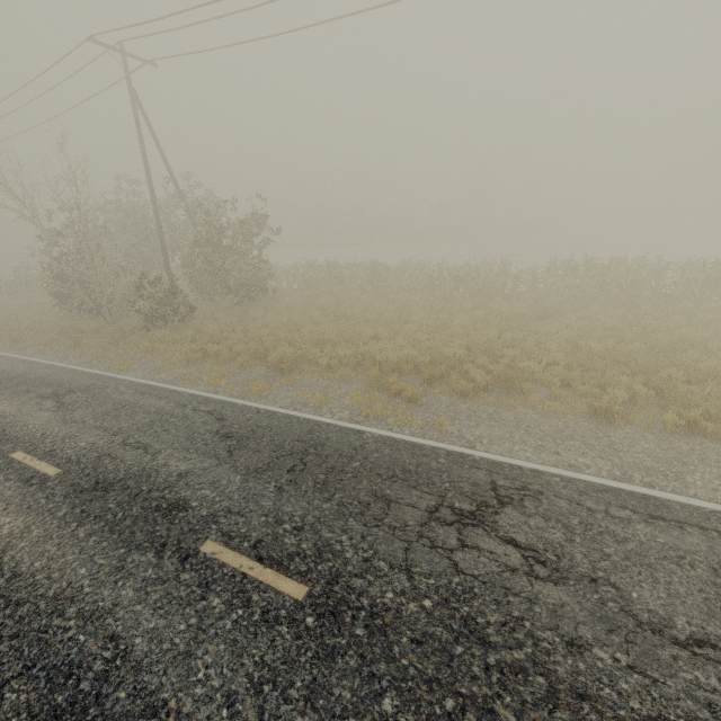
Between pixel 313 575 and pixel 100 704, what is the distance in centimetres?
229

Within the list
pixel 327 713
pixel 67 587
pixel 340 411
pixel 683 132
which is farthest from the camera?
pixel 683 132

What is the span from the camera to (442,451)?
269 inches

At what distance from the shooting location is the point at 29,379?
12.0m

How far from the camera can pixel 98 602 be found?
4.46 meters

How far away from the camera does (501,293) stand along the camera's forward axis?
57.2 feet

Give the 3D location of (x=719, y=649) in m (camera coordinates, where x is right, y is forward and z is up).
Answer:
(3.49, 3.50, -2.81)

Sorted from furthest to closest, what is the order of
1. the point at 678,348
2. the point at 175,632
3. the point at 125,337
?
the point at 125,337
the point at 678,348
the point at 175,632

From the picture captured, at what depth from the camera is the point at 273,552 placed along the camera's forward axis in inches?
193

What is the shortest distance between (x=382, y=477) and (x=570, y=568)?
2.88m

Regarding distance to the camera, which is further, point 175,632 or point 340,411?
point 340,411

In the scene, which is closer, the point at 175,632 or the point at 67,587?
the point at 175,632

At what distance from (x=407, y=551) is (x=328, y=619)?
4.19 feet

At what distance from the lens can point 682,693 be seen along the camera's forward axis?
3217 mm

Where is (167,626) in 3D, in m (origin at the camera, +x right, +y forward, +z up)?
(-2.21, 4.12, -3.04)

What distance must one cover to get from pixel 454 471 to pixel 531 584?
2150 millimetres

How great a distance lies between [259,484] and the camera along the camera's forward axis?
6.21 m

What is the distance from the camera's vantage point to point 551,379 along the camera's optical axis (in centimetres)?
941

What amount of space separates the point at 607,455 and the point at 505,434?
177cm

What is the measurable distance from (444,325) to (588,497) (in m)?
8.71

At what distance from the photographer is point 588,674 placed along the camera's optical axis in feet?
11.1

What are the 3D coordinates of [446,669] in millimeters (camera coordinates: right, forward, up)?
(840, 3514, -3014)

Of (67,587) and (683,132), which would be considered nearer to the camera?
(67,587)
